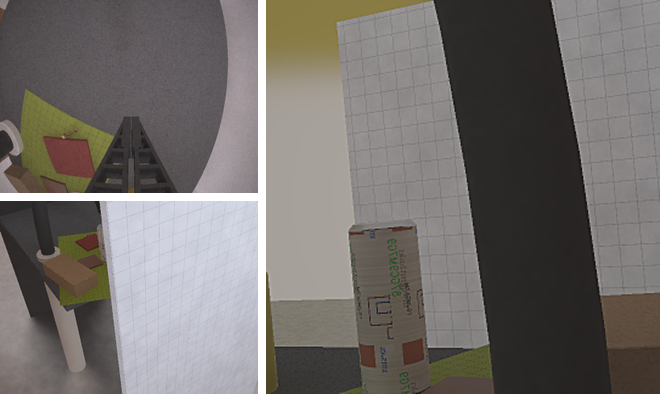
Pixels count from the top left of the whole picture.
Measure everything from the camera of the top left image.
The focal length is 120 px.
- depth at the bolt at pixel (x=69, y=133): 0.181 m
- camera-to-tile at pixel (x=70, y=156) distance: 0.187 m
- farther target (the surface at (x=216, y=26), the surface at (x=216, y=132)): The surface at (x=216, y=132)
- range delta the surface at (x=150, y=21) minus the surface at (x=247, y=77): -0.038 m
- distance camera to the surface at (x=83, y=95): 0.181 m
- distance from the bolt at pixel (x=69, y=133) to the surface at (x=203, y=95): 0.253 m
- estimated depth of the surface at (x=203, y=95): 0.195 m
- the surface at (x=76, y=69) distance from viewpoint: 0.173 m
